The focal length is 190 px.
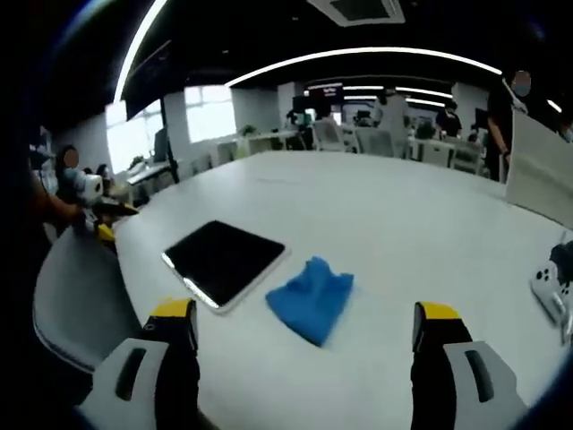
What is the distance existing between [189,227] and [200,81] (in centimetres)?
564.7

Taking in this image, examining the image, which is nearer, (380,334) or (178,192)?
(380,334)

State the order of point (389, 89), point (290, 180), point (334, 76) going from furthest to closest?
point (334, 76) → point (389, 89) → point (290, 180)

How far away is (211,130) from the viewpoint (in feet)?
14.735

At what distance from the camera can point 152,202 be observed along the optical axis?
65.2cm

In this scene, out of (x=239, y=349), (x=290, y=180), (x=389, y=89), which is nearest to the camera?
(x=239, y=349)

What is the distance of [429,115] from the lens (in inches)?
154.08

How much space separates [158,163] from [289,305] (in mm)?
1183

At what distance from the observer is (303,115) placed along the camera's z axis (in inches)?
141.57

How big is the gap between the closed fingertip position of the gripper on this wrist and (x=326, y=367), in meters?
0.093

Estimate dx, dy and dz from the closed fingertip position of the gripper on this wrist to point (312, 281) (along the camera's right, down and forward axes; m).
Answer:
(0.008, 0.025, 0.106)

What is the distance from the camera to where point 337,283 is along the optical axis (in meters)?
0.229

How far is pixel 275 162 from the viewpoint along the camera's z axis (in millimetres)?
973

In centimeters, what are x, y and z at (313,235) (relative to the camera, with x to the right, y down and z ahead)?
(3.1, 2.9, 35.1)

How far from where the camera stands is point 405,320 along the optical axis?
174 millimetres

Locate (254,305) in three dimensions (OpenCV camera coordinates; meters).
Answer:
(-0.055, 0.110, 0.222)

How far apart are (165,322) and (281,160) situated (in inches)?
39.35

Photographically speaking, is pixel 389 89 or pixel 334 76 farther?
pixel 334 76

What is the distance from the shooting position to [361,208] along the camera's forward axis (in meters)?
0.429

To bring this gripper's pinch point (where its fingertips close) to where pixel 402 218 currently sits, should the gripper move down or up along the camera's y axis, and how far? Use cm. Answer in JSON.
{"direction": "up", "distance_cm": 5.9}

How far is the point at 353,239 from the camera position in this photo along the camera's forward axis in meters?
0.327

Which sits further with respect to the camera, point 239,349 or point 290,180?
point 290,180

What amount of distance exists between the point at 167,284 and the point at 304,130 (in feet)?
14.702

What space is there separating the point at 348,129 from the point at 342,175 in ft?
6.183

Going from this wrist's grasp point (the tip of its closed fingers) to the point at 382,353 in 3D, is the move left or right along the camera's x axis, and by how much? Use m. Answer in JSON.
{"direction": "right", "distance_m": 0.078}

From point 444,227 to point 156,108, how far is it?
5.484m

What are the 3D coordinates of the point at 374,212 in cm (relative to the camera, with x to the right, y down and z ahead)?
(17.5, -1.5, 40.4)
